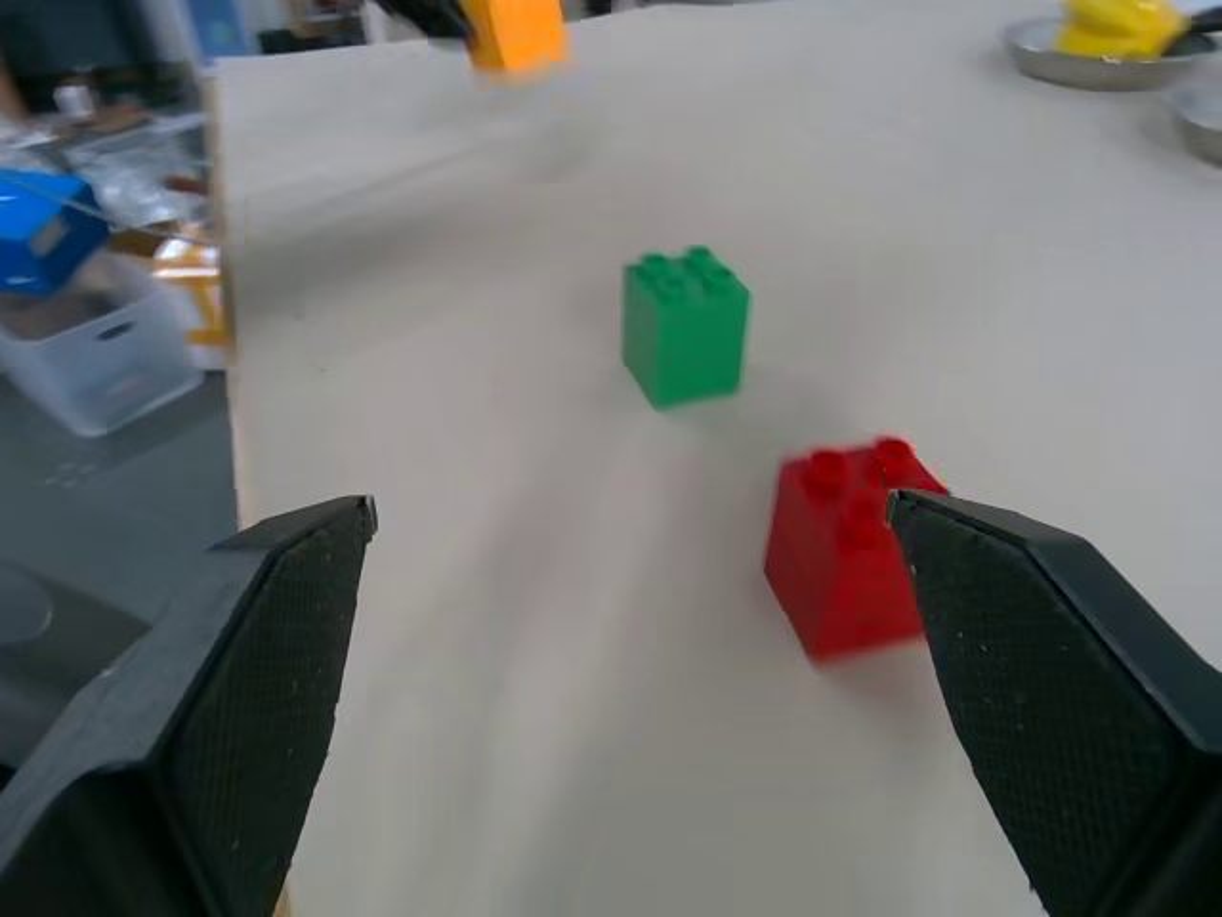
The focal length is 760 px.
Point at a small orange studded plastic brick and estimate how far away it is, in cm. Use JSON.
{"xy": [833, 564], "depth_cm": 15.5}
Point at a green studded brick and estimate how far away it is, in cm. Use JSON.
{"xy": [684, 304], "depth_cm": 22.9}
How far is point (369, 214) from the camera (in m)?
0.373
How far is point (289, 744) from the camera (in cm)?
7.3
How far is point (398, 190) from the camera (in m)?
0.396
